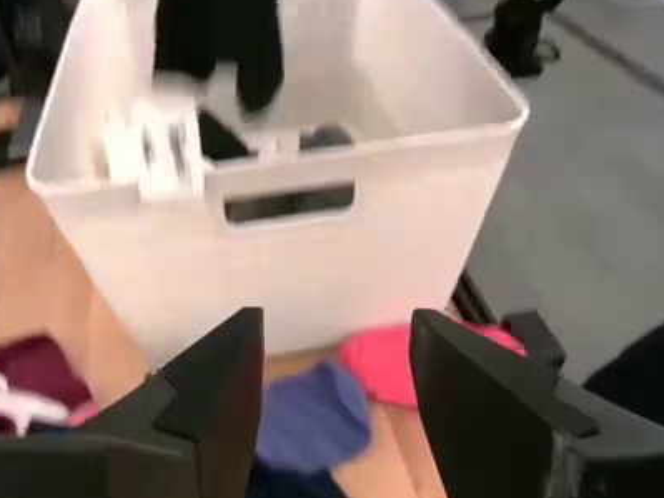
Operator: Depth of pixel (533, 447) from the viewer? A rough figure will do.
Robot: 64mm.
Operator: Depth of pixel (510, 232) from the viewer? A rough figure will do.
Robot: 1767mm.
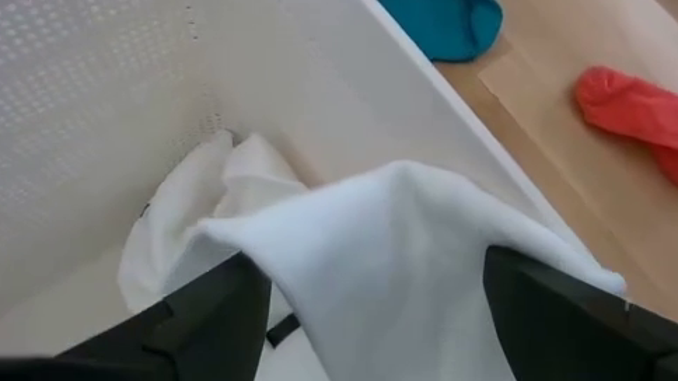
Operator: Depth of pixel (657, 257) from the viewer? A rough figure will do.
Robot: 346mm.
Operator: Depth of pixel (52, 69) from the viewer? A rough figure will do.
Robot: 170mm.
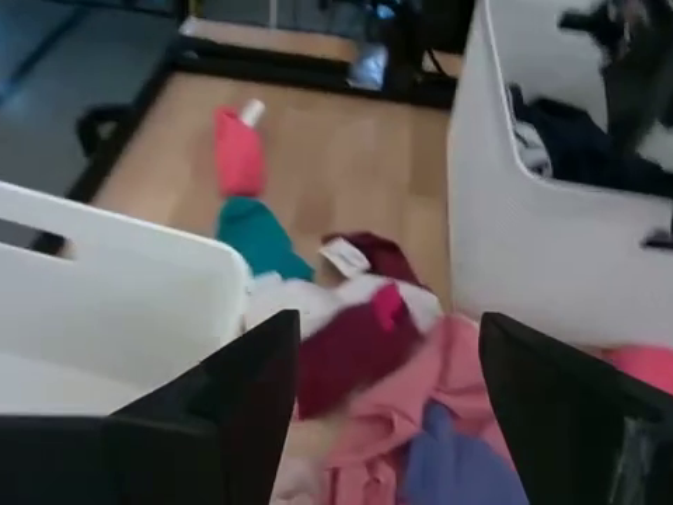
Operator: Depth of pixel (582, 408) from the viewer? A rough figure will do.
Robot: 65mm.
Operator: Depth of pixel (505, 334) from the viewer? A rough figure will do.
Robot: 89mm.
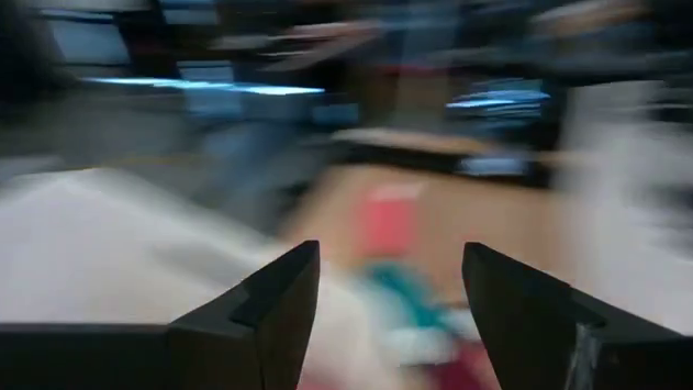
Operator: Depth of pixel (476, 283) from the viewer? A rough figure will do.
Robot: 93mm.
Operator: Depth of pixel (204, 251) from the viewer? A rough figure will do.
Robot: 256mm.
